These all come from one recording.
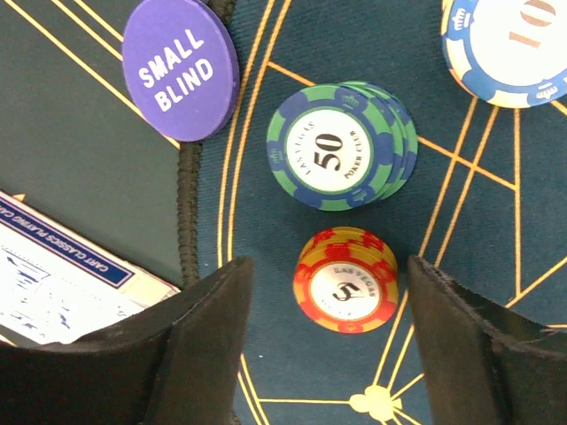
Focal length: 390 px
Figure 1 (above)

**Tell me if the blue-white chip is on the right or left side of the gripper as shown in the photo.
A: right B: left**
A

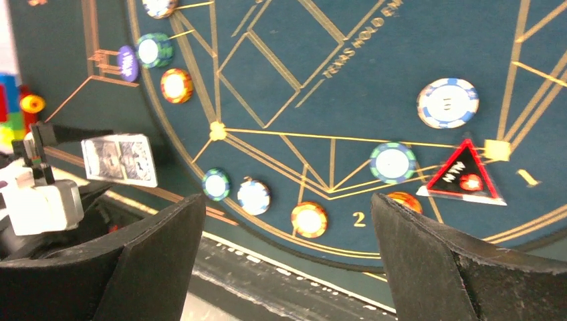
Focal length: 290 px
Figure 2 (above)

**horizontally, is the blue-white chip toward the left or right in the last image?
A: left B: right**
B

